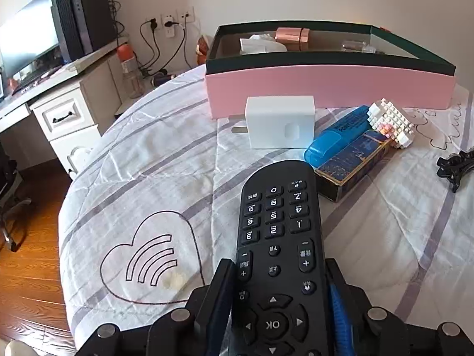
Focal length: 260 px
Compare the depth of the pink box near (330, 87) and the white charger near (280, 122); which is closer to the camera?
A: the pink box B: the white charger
B: the white charger
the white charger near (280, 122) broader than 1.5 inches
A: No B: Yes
B: Yes
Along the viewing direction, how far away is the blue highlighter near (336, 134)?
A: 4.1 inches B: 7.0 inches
B: 7.0 inches
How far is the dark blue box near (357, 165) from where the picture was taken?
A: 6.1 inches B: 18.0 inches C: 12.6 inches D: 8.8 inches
A: 6.1 inches
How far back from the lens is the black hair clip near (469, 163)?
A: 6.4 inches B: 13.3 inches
A: 6.4 inches
